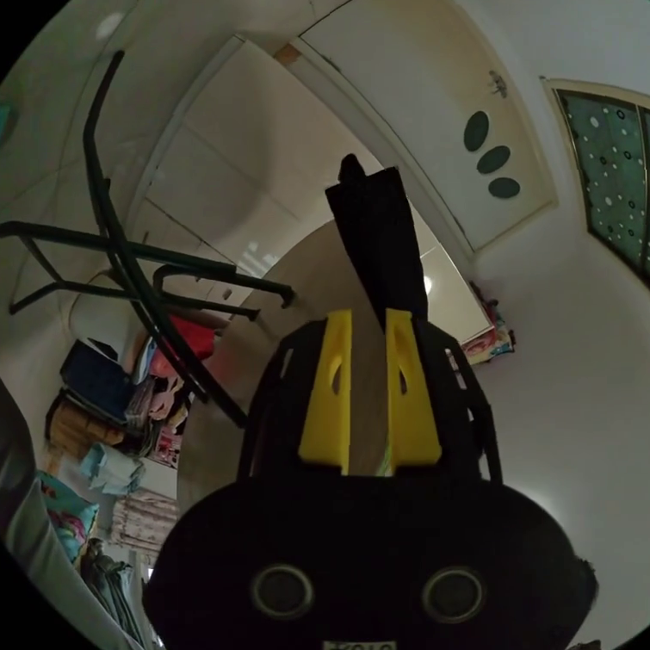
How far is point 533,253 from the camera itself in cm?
187.8

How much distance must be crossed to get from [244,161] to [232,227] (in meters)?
0.456

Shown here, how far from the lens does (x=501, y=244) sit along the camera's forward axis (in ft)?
6.277

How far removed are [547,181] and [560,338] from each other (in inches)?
64.38

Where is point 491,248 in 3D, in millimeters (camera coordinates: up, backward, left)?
(778, -1983, -1658)

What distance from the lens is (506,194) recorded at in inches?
62.73

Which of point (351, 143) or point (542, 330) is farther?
point (542, 330)

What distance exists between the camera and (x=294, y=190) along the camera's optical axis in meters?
1.265

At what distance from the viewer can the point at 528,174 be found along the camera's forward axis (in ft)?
4.533

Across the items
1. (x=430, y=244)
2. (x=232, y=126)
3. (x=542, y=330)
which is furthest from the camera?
(x=542, y=330)

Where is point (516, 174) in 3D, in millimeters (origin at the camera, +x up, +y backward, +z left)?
(1345, -1430, -1642)

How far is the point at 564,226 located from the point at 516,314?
1.188 m

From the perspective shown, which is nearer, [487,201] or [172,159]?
[172,159]

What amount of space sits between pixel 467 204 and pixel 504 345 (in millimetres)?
1546

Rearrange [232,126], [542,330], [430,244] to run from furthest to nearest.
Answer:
[542,330] → [430,244] → [232,126]

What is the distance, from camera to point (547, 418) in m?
1.625

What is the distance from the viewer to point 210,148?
1.086 m

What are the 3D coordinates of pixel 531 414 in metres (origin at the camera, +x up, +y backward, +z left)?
(-0.953, -1.778, -2.065)

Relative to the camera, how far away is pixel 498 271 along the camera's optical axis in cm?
214.8

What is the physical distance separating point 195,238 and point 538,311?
345.7 cm

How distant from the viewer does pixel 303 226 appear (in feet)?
4.730

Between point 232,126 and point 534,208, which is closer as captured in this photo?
point 232,126

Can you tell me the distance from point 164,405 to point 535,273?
4197 millimetres
